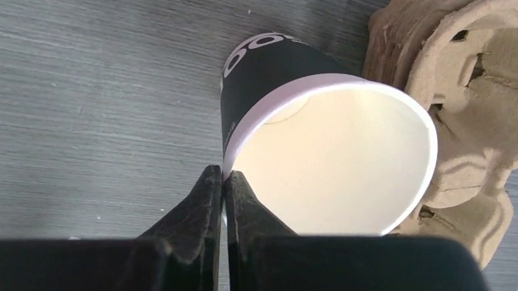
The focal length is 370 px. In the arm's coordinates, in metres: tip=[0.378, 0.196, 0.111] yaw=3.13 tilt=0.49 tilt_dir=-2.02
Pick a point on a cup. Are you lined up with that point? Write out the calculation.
Cup: at (337, 148)
Where the gripper would land: (192, 97)
Offset right in the picture: about 0.060 m
Offset up in the picture: about -0.002 m
Picture right, in the arm's axes = (cos(yaw), sin(yaw)) = (cos(3.13), sin(3.13)) = (-1.000, 0.012)
Picture up, in the arm's axes = (-sin(yaw), cos(yaw)) = (-0.012, -1.000)
Move = offset right * picture right + offset up * picture up = 0.060 * (-1.000, 0.012) + (-0.002) * (-0.012, -1.000) = (-0.060, 0.003) m
Target = tip + move = (0.378, 0.196) + (-0.060, 0.003) = (0.318, 0.199) m
Length of the move = sqrt((-0.060)^2 + 0.003^2) = 0.060 m
Lined up (within 0.02 m)? 0.060 >= 0.02, so no
